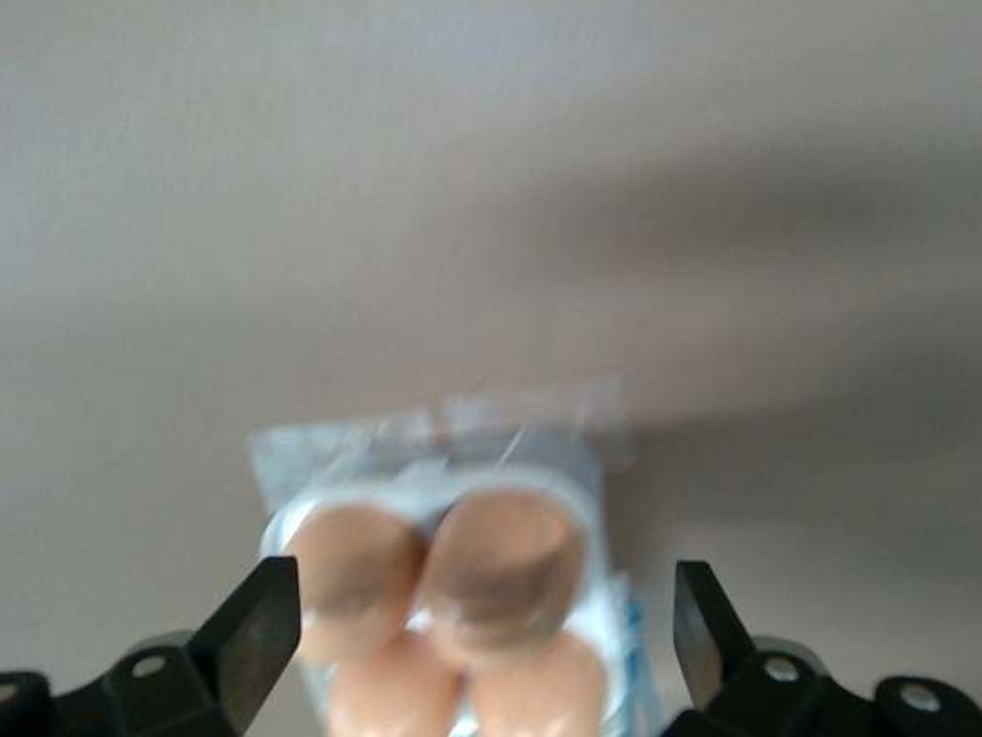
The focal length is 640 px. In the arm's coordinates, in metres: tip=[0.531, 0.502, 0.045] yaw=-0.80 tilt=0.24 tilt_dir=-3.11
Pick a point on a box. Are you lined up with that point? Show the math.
Box: pixel (450, 490)
Going straight down, the gripper lands at: (492, 575)
Error right in the picture ≈ -0.014 m
Error up in the picture ≈ 0.015 m
Picture right, in the arm's axes = (cos(yaw), sin(yaw)) = (cos(-0.80), sin(-0.80)) = (0.697, -0.717)
Picture up, in the arm's axes = (-sin(yaw), cos(yaw)) = (0.717, 0.697)
Move = error right · picture right + error up · picture up = -0.014 · (0.697, -0.717) + 0.015 · (0.717, 0.697) = (0.001, 0.020) m
Goal = tip + move = (0.531, 0.502) + (0.001, 0.020) = (0.532, 0.522) m
Distance to move = √(0.001² + 0.020²) = 0.02002 m
Lined up (within 0.02 m)? 0.02002 ≥ 0.02, so no
